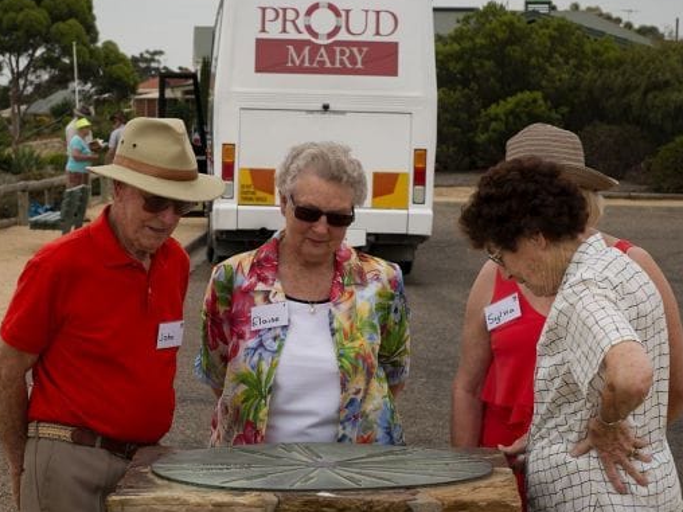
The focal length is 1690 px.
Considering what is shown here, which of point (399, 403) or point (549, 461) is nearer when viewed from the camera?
point (549, 461)

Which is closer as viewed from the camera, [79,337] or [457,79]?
[79,337]

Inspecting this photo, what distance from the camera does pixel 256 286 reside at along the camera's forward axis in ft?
14.7

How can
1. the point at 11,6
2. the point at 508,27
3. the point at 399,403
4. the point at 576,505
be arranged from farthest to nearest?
the point at 11,6 → the point at 508,27 → the point at 399,403 → the point at 576,505

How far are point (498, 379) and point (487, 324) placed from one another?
146mm

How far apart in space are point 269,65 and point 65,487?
1306 centimetres

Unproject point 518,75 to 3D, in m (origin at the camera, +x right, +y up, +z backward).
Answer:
(4.46, 4.55, -42.96)

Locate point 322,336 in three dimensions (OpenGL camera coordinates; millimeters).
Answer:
(-51, -212, -4443)

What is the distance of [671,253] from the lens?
2167 cm

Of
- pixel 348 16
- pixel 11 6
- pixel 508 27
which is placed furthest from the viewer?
pixel 11 6

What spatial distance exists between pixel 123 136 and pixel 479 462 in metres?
1.31

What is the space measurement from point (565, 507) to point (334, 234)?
1070mm

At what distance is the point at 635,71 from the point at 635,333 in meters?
39.3

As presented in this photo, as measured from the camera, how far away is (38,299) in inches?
163

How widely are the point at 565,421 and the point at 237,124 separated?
44.0 ft

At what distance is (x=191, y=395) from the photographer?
36.0 feet

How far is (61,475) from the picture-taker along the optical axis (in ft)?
13.8

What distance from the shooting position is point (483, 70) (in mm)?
42598

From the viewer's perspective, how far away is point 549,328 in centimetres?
368

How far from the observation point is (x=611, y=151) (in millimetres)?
38639

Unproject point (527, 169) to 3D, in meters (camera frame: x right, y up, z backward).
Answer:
(0.41, 0.19, -3.75)

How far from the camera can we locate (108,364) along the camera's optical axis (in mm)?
4222

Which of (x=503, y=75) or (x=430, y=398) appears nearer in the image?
(x=430, y=398)
